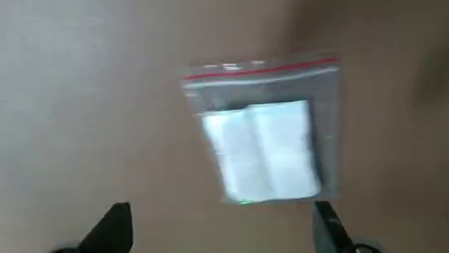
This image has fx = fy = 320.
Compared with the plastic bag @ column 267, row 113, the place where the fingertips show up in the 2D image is lower.
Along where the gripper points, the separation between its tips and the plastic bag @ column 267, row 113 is 5.2cm.
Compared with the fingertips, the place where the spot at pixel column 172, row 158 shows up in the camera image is higher.
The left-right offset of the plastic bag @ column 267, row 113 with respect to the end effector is 2.5cm to the right.
